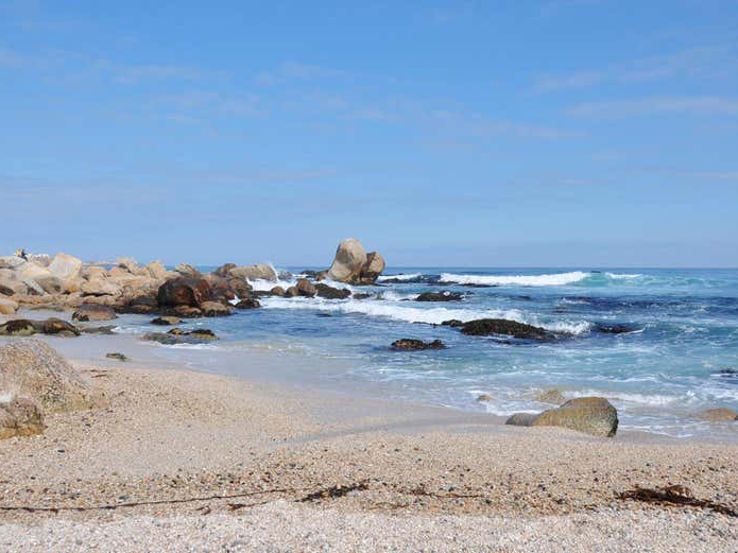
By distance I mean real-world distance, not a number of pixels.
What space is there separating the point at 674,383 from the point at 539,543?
8774mm

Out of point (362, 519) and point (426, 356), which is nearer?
point (362, 519)

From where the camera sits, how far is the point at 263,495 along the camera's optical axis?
4.90 m

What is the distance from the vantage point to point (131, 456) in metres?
6.00

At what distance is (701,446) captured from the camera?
6895mm

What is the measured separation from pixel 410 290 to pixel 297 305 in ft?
43.3

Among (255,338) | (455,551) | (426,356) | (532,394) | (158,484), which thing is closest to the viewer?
(455,551)

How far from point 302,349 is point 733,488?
39.0 ft

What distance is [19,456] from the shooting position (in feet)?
19.0

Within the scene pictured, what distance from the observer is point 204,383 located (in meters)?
10.1

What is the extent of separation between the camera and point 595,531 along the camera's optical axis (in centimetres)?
423

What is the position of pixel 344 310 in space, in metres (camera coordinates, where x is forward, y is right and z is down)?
(28.50, -1.14, 1.59)

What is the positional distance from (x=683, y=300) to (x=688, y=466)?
27.0 m

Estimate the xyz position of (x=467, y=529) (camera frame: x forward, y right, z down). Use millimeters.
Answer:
(4217, 678, 1737)

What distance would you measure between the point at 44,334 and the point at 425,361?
1044 centimetres

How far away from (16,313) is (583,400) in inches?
817

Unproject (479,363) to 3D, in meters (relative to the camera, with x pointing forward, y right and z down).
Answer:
(13.83, 2.48, 1.96)

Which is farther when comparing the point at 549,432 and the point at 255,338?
the point at 255,338

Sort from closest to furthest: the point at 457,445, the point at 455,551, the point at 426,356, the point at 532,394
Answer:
the point at 455,551
the point at 457,445
the point at 532,394
the point at 426,356

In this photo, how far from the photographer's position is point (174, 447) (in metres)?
6.41

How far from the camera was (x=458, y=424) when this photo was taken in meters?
8.09

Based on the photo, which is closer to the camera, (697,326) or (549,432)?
(549,432)

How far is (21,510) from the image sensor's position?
452cm
